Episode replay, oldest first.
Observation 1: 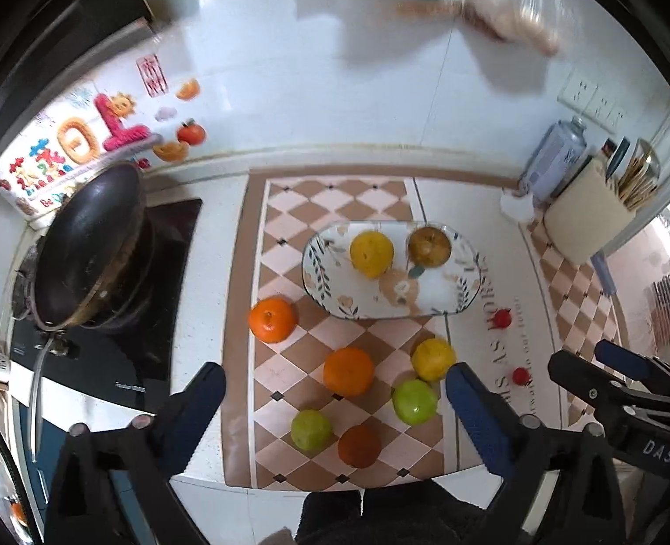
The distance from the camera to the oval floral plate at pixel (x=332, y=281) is 396 millimeters.
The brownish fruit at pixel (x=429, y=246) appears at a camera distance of 363 millimeters.
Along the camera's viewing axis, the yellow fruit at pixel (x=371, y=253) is 359 millimeters out.
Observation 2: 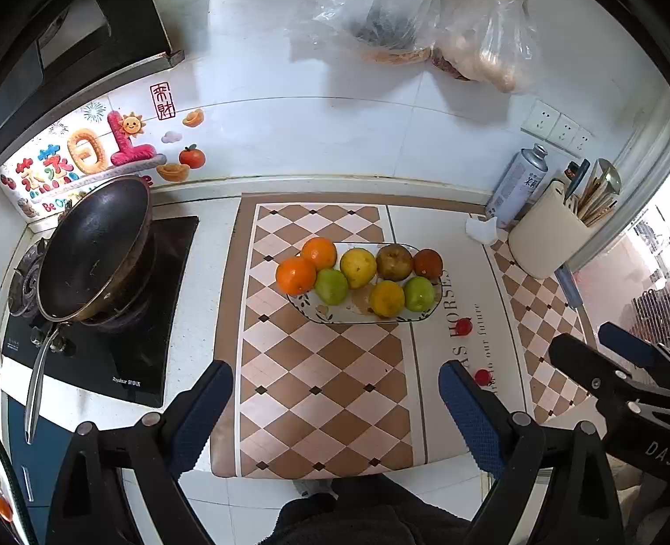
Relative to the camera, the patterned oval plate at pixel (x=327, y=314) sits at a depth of 435 millimeters.
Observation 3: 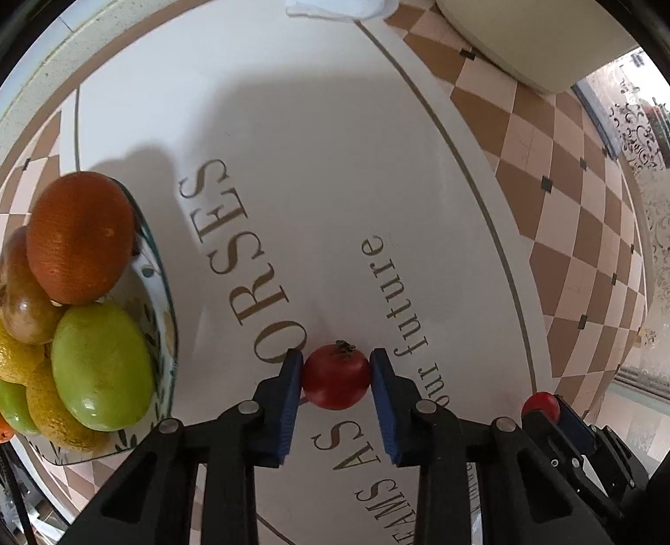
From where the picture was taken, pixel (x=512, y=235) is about 144 millimeters away.
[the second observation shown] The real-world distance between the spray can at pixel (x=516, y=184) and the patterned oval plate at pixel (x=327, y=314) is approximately 513 millimeters.
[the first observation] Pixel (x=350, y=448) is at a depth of 266 millimeters.
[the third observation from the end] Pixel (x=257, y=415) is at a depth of 318 millimeters.
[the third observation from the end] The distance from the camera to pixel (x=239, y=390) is 332 millimeters.
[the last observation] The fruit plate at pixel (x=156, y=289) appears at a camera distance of 101 millimeters.
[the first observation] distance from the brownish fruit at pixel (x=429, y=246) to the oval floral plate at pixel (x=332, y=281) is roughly 149 millimeters
